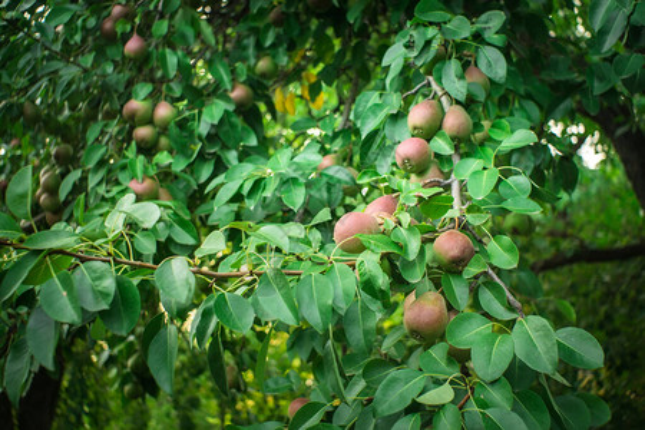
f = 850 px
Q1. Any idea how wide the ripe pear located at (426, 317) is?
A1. 0.054 metres

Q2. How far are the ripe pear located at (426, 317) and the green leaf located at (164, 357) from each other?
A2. 0.318 metres

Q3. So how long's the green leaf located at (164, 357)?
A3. 0.074 metres

